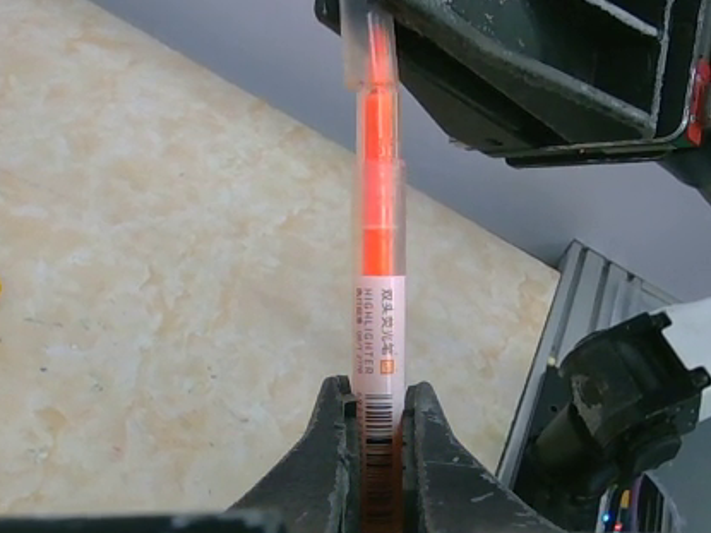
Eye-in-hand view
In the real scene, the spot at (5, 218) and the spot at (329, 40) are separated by 384 millimetres, point to point.
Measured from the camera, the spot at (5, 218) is 514 millimetres away.
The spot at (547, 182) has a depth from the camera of 732 millimetres.
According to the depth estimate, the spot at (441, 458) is 96 millimetres from the camera.
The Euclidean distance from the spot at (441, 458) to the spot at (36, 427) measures 381 millimetres.
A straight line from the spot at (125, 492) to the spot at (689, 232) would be 602 millimetres long.
